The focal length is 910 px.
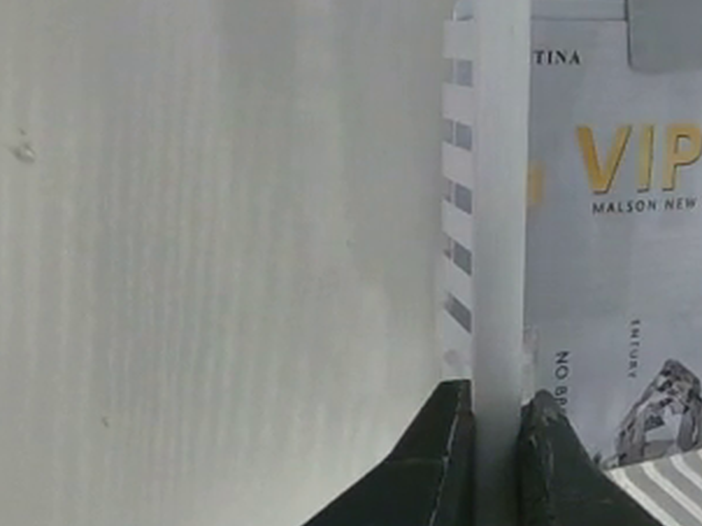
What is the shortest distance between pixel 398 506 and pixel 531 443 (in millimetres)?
30

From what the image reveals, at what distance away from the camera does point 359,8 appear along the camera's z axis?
0.580ft

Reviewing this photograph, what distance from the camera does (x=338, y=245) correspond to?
0.607 feet

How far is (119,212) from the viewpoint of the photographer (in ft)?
0.589

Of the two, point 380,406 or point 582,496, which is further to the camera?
point 380,406

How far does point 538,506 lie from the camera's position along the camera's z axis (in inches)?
3.87

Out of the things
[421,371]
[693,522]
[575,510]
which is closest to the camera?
[575,510]

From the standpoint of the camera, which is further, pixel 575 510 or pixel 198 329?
pixel 198 329

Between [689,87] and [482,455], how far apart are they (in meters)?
0.077

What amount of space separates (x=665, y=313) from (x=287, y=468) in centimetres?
8.4

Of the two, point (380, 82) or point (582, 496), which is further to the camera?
point (380, 82)

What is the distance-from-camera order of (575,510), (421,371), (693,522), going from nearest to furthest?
(575,510) < (693,522) < (421,371)

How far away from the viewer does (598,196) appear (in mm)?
155

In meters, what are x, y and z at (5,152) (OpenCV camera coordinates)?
(-0.061, -0.020, 0.175)

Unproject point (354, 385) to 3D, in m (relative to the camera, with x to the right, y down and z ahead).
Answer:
(0.001, 0.025, 0.190)

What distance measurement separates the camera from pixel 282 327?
187 mm

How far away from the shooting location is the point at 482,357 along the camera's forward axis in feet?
0.402

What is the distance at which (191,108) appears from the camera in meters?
0.177

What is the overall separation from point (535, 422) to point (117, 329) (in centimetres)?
9.3

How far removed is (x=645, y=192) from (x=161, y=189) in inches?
3.55

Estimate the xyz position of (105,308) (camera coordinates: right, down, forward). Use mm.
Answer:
(-46, 9, 182)

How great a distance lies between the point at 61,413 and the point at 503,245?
10.5 cm

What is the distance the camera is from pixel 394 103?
181 mm
